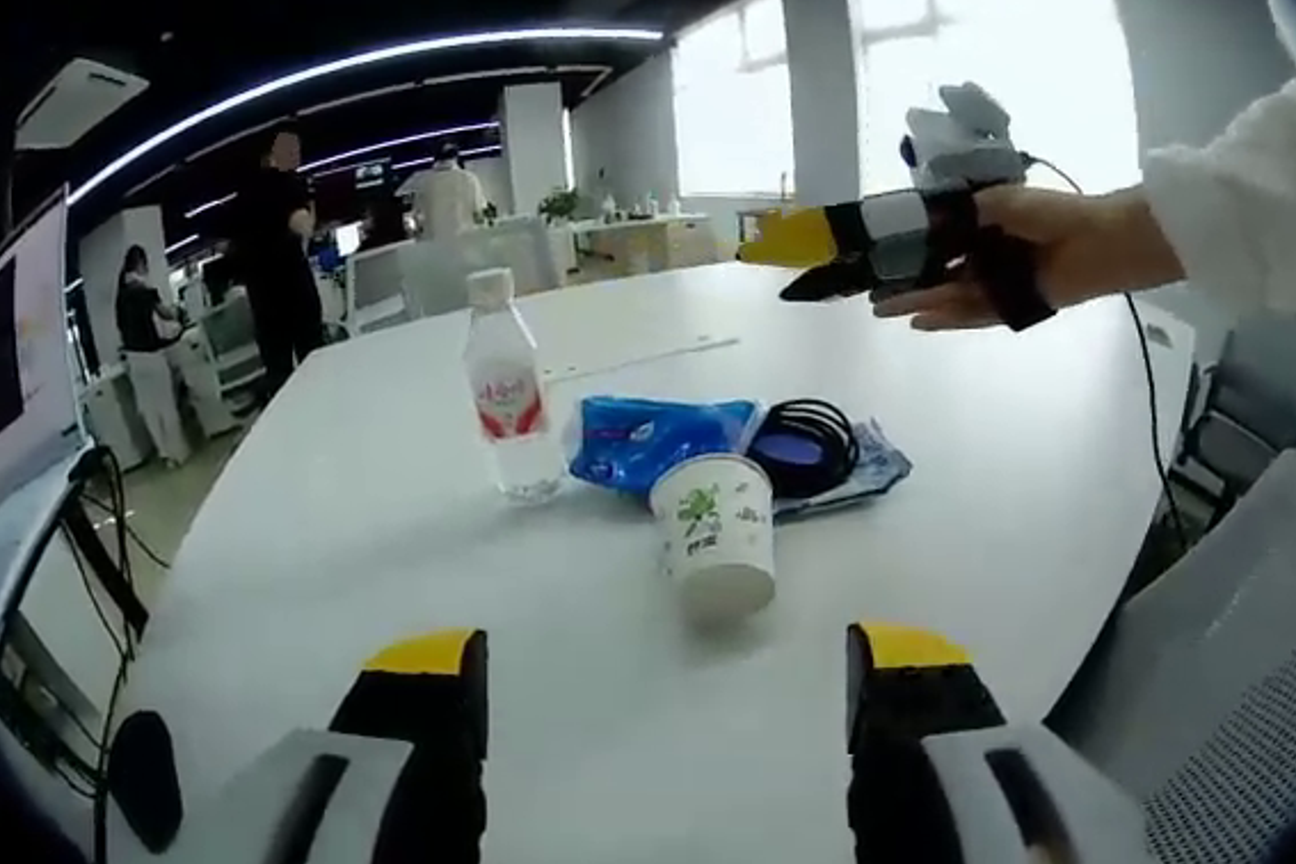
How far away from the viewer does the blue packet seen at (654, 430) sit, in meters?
0.352 meters

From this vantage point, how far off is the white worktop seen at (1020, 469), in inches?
13.5 inches

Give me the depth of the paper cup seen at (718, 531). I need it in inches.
9.4 inches

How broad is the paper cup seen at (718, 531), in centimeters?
6.1 centimeters

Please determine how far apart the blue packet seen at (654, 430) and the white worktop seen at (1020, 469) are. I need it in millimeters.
324 millimeters

